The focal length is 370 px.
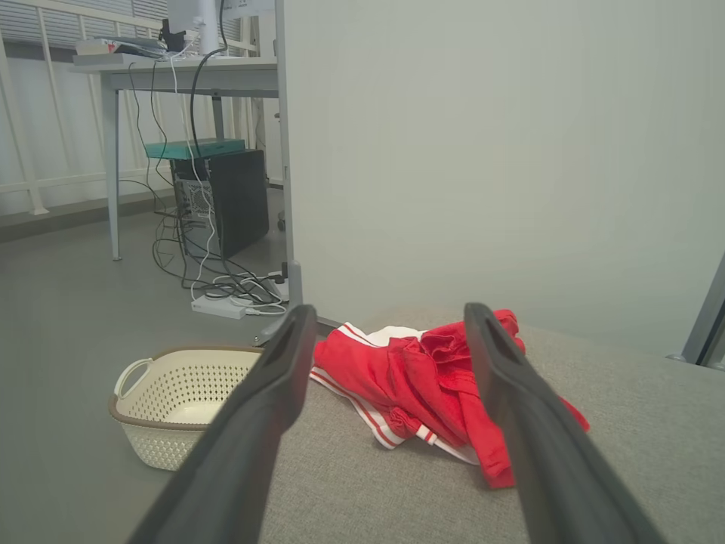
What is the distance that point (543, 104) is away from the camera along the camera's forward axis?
0.67 m

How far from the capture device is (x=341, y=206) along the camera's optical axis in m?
0.98

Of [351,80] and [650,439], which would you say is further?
[351,80]

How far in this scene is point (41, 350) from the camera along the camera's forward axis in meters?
1.18

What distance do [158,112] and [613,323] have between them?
236.0 centimetres

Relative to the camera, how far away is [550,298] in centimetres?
77.3

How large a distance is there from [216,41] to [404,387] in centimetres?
126.5

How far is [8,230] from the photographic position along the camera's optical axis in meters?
1.91

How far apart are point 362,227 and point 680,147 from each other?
26.31 inches

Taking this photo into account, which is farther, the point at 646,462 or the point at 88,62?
the point at 88,62

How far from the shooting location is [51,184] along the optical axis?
203.5 centimetres

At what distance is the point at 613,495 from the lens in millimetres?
50

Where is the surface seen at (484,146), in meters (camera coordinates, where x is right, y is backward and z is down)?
(0.250, -0.752, -0.257)

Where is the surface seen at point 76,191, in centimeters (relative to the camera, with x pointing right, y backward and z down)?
(-157.9, -216.6, -44.5)

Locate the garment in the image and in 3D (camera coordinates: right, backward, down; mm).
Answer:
(426, 385), at (53, -304, 95)

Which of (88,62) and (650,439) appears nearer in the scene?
(650,439)

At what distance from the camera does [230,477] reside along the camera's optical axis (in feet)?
0.20

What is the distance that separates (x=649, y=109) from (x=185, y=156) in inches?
56.72
